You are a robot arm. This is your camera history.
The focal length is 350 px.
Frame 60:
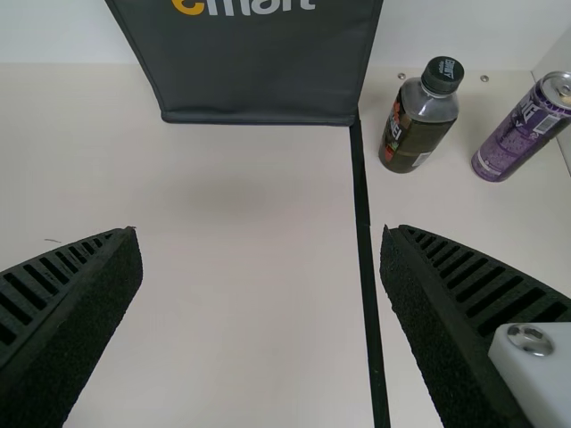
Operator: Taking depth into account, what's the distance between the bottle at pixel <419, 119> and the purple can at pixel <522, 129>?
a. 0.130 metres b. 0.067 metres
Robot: a. 0.130 metres
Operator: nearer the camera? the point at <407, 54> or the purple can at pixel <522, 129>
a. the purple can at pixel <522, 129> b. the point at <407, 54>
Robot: a. the purple can at pixel <522, 129>
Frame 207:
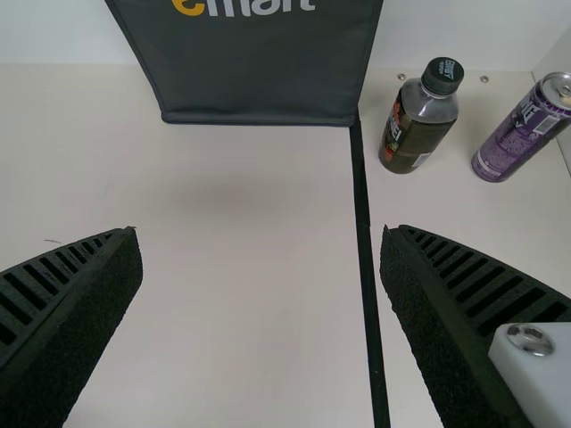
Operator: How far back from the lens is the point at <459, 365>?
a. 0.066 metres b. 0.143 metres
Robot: a. 0.066 metres
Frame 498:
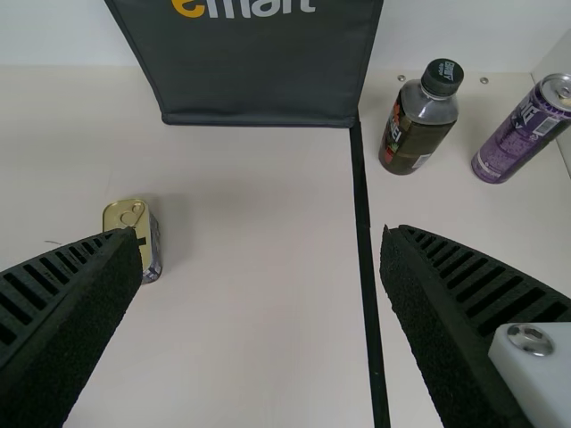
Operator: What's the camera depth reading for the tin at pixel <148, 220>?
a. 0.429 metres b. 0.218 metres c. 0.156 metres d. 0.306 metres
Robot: a. 0.429 metres
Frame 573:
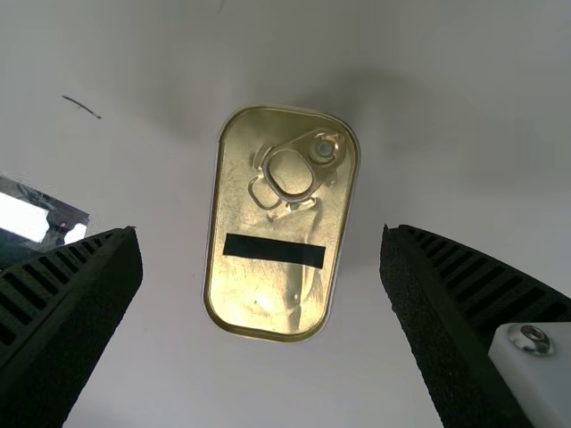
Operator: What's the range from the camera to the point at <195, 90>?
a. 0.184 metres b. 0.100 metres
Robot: a. 0.184 metres
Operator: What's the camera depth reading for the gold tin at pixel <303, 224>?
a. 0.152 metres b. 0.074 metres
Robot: a. 0.152 metres
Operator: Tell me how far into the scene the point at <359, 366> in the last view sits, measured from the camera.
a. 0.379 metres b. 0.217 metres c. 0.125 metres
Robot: b. 0.217 metres
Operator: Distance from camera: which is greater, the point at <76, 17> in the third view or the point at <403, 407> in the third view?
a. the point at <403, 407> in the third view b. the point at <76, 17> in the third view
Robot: b. the point at <76, 17> in the third view
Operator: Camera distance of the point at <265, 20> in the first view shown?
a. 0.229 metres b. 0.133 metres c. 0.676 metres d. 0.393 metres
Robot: d. 0.393 metres
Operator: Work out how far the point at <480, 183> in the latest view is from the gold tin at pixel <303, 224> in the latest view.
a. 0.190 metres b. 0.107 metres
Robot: b. 0.107 metres
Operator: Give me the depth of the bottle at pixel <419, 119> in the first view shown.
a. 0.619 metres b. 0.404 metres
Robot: b. 0.404 metres
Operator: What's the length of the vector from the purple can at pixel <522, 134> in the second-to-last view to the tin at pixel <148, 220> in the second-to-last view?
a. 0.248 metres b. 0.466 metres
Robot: b. 0.466 metres
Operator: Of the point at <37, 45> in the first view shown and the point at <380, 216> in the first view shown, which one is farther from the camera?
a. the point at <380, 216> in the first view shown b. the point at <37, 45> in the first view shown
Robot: b. the point at <37, 45> in the first view shown
